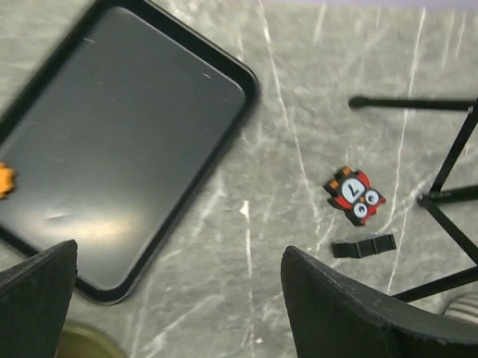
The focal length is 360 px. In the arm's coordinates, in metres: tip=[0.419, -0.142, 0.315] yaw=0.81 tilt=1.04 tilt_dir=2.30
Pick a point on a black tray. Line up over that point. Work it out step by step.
Black tray: pixel (60, 191)
Where the gripper would land: (156, 260)
Gap right in the picture ~ -0.118 m
Gap up in the picture ~ 0.079 m
Picture right, in the arm's axes = (cos(yaw), sin(yaw)) = (cos(0.81), sin(0.81)) = (0.689, 0.724)
Picture up, in the arm's axes = (-sin(yaw), cos(yaw)) = (-0.724, 0.689)
Move = gap right * picture right + gap up * picture up = -0.118 * (0.689, 0.724) + 0.079 * (-0.724, 0.689) = (-0.138, -0.031) m
Goal = tip + move = (0.419, -0.142) + (-0.138, -0.031) = (0.281, -0.173) m
Distance to move = sqrt((-0.138)**2 + (-0.031)**2) = 0.141 m
Lined up to begin with (within 0.02 m)? 0.141 >= 0.02, so no
